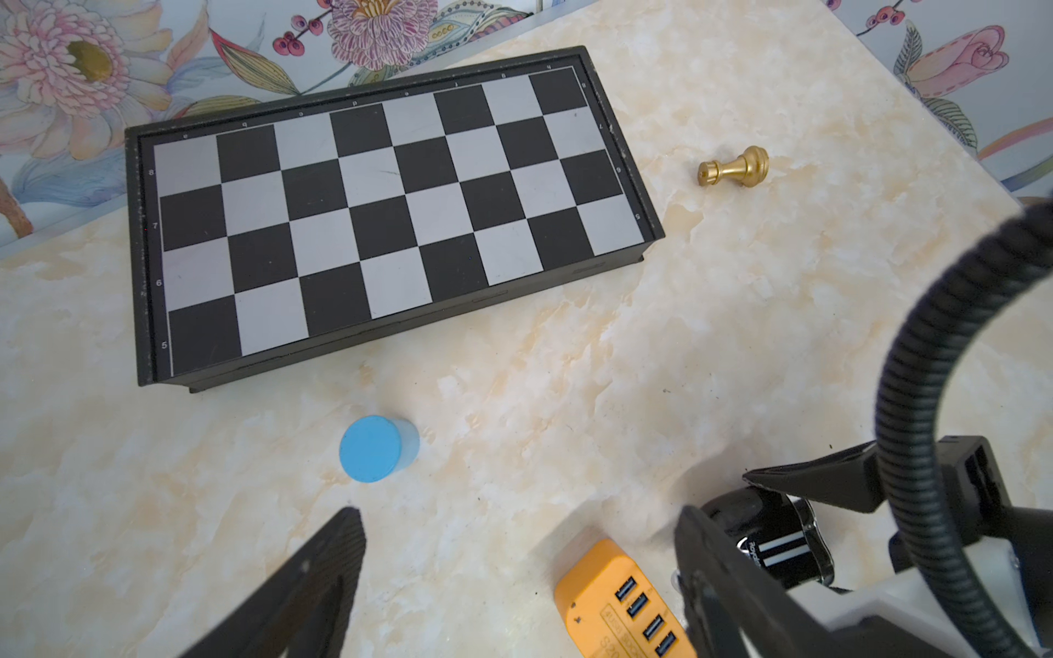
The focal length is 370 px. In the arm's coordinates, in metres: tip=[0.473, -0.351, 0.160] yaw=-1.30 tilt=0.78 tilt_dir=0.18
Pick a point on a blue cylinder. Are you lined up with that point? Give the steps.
Blue cylinder: pixel (376, 449)
Going straight down, the gripper lands at: (500, 481)
Offset right in the picture ≈ -0.062 m
Offset up in the picture ≈ 0.018 m
Picture right, in the arm's axes = (cos(yaw), sin(yaw)) = (cos(-1.30), sin(-1.30)) = (0.267, -0.964)
Picture up, in the arm's axes = (-sin(yaw), cos(yaw)) = (0.964, 0.267)
Move = offset right * picture right + offset up * picture up = -0.062 * (0.267, -0.964) + 0.018 * (0.964, 0.267) = (0.001, 0.065) m
Target = tip + move = (0.473, -0.351) + (0.001, 0.065) = (0.474, -0.286) m
Length of the move = sqrt(0.001^2 + 0.065^2) = 0.065 m
Lined up (within 0.02 m)? 0.065 >= 0.02, so no
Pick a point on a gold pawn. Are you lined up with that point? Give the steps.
Gold pawn: pixel (735, 166)
Going straight down, the gripper lands at: (500, 481)
Offset right in the picture ≈ 0.183 m
Offset up in the picture ≈ 0.219 m
Picture right, in the arm's axes = (cos(yaw), sin(yaw)) = (cos(-1.30), sin(-1.30)) = (0.267, -0.964)
Picture up, in the arm's axes = (-sin(yaw), cos(yaw)) = (0.964, 0.267)
Move = offset right * picture right + offset up * picture up = 0.183 * (0.267, -0.964) + 0.219 * (0.964, 0.267) = (0.260, -0.118) m
Target = tip + move = (0.473, -0.351) + (0.260, -0.118) = (0.733, -0.469) m
Length of the move = sqrt(0.260^2 + (-0.118)^2) = 0.286 m
Lined up (within 0.02 m)? 0.286 >= 0.02, so no
